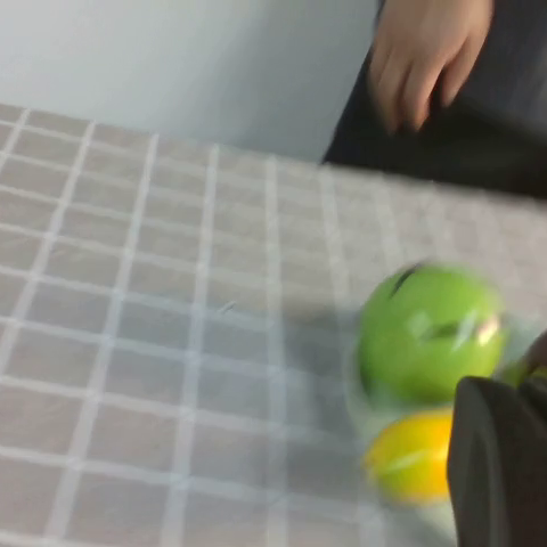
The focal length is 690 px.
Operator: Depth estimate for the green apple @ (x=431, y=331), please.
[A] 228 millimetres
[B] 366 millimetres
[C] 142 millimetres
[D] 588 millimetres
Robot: B
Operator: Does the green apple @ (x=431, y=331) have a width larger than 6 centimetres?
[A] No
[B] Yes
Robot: B
